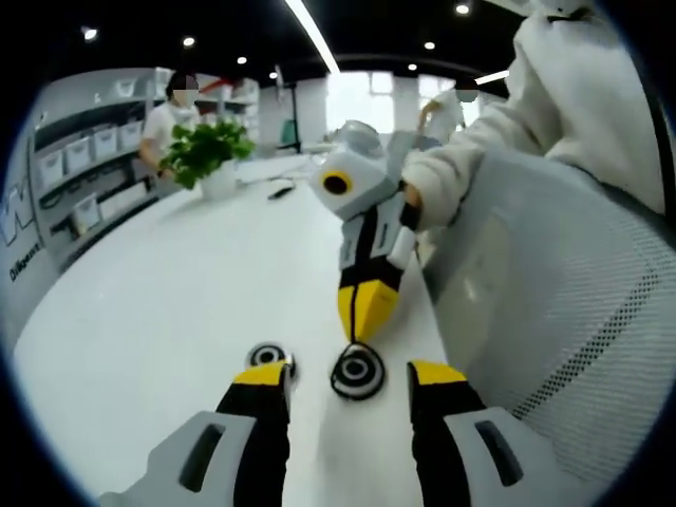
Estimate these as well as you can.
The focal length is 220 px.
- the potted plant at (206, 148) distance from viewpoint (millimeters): 564
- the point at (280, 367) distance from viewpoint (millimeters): 98
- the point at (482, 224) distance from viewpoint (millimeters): 223
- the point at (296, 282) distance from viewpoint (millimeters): 281
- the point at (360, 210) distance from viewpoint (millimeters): 221
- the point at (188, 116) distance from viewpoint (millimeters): 1038
